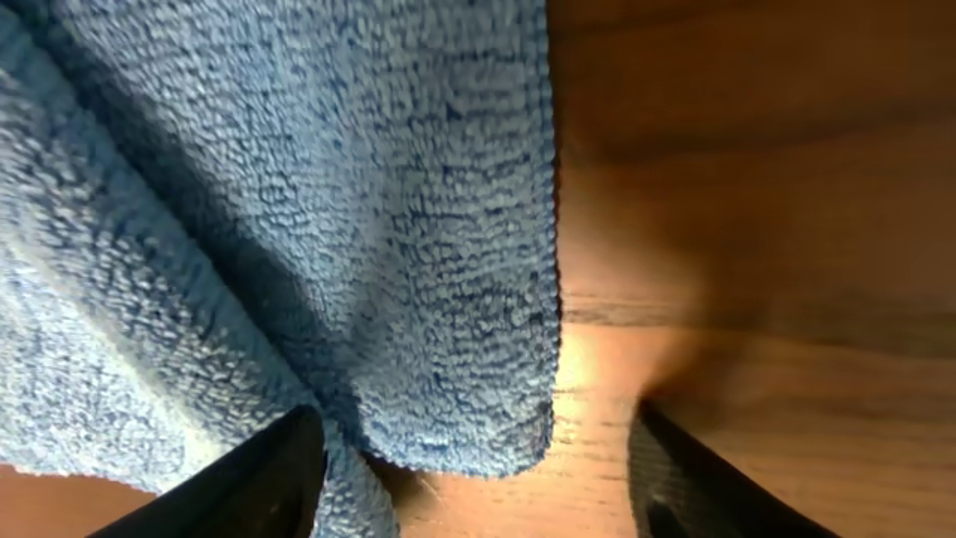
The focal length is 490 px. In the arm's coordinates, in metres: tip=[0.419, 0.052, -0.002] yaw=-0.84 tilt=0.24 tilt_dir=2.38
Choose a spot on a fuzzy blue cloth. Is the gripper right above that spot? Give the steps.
Fuzzy blue cloth: pixel (277, 218)
Spot straight below the gripper: (477, 429)
Error right in the picture: about -0.036 m
Error up in the picture: about 0.043 m
Picture right, in the arm's axes = (cos(yaw), sin(yaw)) = (cos(-0.84), sin(-0.84)) = (0.667, -0.745)
Picture up, in the arm's axes = (-sin(yaw), cos(yaw)) = (0.745, 0.667)
Move = error right * picture right + error up * picture up = -0.036 * (0.667, -0.745) + 0.043 * (0.745, 0.667) = (0.008, 0.056) m
New position = tip + move = (0.419, 0.052) + (0.008, 0.056) = (0.427, 0.108) m
Distance to move = sqrt(0.008^2 + 0.056^2) = 0.057 m
Lined up (within 0.02 m)? 0.057 >= 0.02, so no
